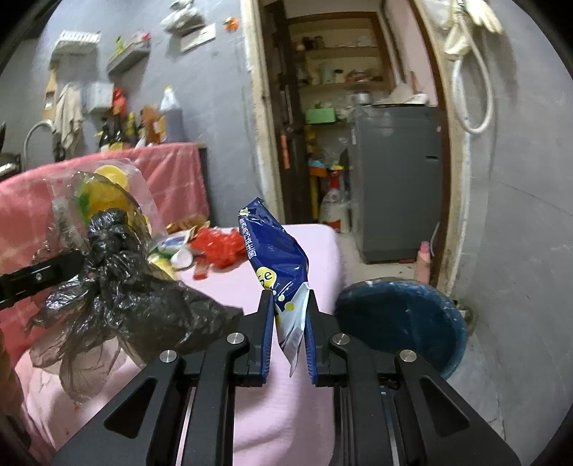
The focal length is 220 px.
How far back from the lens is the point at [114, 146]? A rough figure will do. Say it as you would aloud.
Sixty-one centimetres
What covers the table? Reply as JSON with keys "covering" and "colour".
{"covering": "cloth", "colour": "pale pink"}
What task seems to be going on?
Picking up a blue packet
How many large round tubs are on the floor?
There is one large round tub on the floor.
